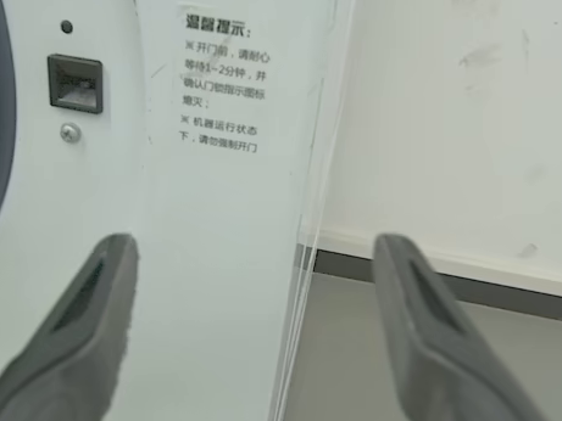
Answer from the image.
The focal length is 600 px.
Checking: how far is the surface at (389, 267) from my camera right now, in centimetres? The camera sees the surface at (389, 267) at a depth of 10.3cm.
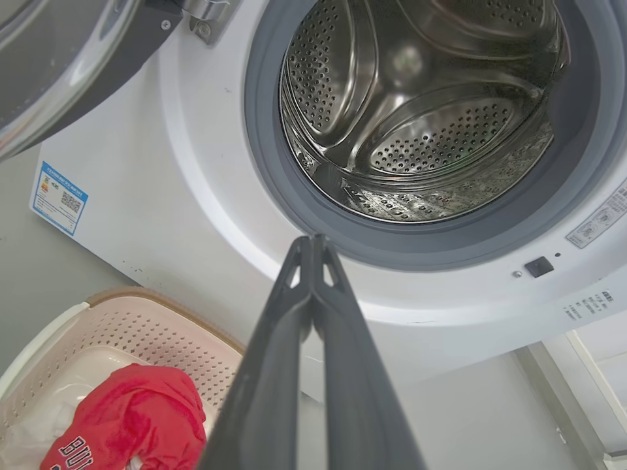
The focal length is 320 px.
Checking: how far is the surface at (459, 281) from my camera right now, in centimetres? The camera sees the surface at (459, 281) at a depth of 39.0cm.
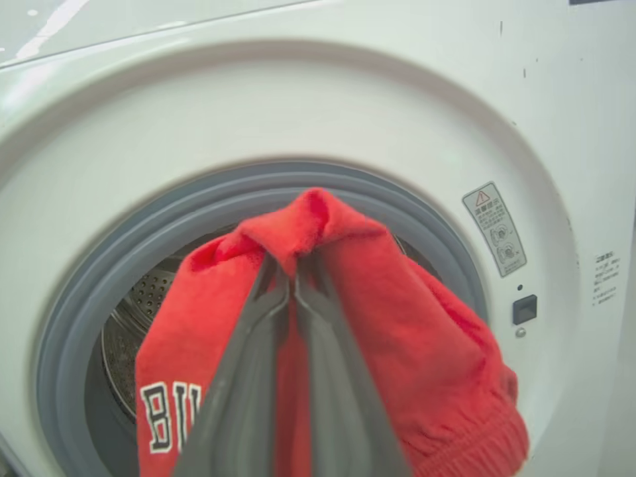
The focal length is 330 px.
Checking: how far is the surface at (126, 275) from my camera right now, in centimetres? The camera sees the surface at (126, 275) at a depth of 18.9cm.
